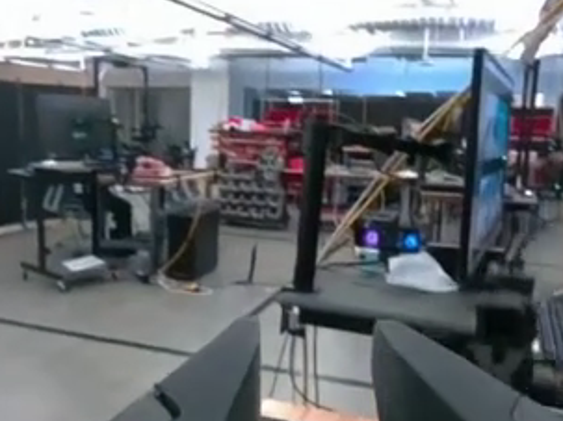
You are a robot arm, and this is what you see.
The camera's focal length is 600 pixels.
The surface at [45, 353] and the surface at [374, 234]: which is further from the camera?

the surface at [45, 353]

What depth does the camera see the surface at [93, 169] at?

~14.9 feet

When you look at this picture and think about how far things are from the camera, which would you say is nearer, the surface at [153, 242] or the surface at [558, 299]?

the surface at [558, 299]

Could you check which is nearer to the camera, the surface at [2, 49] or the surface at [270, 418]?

the surface at [270, 418]

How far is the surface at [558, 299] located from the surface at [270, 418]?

~3.0 feet

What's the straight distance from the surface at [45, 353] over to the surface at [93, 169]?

~5.4 feet

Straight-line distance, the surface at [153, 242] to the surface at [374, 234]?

~11.7 feet

